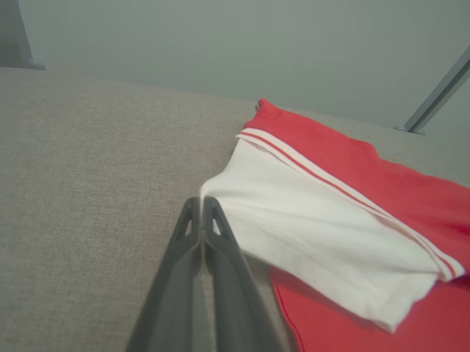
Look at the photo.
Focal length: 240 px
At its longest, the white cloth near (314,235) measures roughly 6 in.
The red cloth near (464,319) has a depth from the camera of 5 in.
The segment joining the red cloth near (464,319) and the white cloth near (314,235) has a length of 4 in.
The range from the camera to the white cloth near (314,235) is 5 in.
